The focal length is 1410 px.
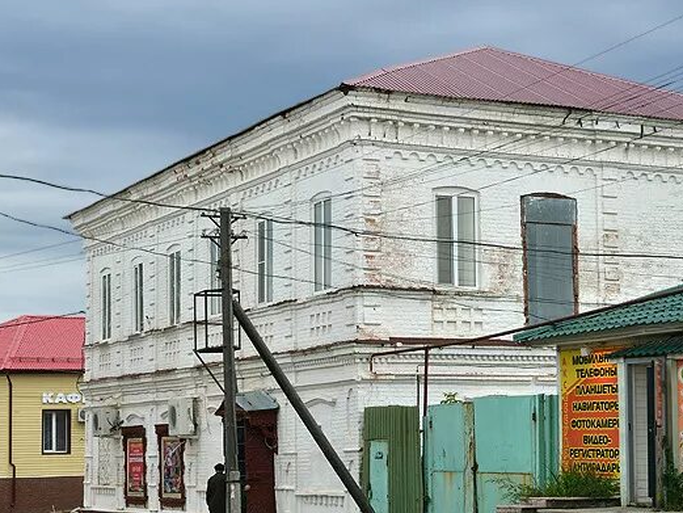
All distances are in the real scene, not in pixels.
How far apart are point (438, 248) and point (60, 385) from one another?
2886 cm

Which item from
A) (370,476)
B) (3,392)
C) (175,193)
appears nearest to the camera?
(370,476)

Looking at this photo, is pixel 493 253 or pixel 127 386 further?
pixel 127 386

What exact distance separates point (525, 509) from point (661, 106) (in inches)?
455

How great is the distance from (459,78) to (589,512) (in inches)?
457

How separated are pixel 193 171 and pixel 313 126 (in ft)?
18.3

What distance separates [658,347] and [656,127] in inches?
376

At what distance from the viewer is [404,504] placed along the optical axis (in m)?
23.3

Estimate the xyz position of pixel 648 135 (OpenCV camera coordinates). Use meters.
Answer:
(5.91, -2.32, 27.24)

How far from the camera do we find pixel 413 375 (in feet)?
82.2

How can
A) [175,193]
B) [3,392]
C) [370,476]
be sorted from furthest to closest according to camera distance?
1. [3,392]
2. [175,193]
3. [370,476]

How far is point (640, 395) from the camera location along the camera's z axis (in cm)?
1923

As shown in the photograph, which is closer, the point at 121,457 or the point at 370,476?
the point at 370,476

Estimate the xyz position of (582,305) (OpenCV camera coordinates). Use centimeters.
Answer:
(452, 91, 2639)

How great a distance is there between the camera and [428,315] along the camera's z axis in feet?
82.7

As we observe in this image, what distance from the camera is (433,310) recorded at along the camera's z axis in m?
25.2

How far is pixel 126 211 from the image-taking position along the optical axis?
114 feet

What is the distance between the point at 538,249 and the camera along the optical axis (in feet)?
86.1

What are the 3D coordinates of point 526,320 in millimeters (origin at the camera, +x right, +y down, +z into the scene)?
(3406, 1182, 25950)

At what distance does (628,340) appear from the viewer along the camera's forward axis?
63.9 feet

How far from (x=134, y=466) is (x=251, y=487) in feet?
23.6

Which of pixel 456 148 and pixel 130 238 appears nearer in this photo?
pixel 456 148

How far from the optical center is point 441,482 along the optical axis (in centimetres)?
2263
